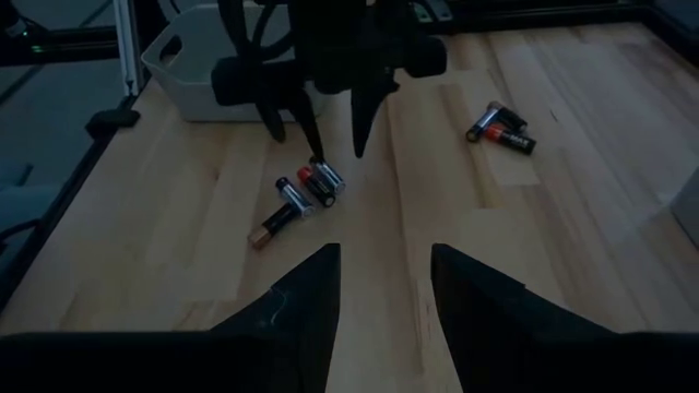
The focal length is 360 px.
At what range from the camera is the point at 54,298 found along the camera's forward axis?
0.292 meters

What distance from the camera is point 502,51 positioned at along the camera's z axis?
0.490 metres

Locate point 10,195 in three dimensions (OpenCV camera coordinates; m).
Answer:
(-0.358, -0.004, 0.369)

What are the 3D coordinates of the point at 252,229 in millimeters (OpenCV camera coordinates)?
(-90, 28, 324)

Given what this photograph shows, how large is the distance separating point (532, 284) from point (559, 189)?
0.358 ft

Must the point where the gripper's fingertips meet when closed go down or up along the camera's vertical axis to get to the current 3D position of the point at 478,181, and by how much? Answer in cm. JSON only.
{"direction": "up", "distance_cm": 3.6}

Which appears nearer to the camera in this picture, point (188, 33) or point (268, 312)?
point (268, 312)

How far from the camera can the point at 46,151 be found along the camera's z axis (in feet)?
1.376

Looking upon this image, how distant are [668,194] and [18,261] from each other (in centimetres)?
58.5

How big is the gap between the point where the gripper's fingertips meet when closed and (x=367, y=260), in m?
0.189

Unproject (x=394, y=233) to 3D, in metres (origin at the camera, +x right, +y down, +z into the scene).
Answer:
(0.038, 0.029, 0.311)

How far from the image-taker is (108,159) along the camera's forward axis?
40.0 cm

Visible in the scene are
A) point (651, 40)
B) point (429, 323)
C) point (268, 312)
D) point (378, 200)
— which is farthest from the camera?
point (651, 40)

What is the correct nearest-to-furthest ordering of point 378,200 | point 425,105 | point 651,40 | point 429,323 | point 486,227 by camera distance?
point 429,323
point 486,227
point 378,200
point 425,105
point 651,40

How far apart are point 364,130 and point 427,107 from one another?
0.448 feet

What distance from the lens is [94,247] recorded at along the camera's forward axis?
0.323m

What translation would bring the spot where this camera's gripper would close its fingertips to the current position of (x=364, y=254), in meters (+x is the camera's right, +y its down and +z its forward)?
(0.000, 0.028, 0.190)

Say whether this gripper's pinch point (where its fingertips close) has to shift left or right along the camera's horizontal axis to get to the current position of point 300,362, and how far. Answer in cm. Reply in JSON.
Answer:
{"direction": "left", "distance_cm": 1.9}

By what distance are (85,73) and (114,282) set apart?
405 millimetres

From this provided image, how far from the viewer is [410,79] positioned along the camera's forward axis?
0.463 metres

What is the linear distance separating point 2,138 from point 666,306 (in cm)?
70.9

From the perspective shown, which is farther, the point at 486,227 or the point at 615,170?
the point at 615,170

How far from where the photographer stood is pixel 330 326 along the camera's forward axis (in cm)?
8.6

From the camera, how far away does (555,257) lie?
0.935ft

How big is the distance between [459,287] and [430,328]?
19.0 cm

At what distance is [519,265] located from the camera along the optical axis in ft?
0.927

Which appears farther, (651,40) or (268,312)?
(651,40)
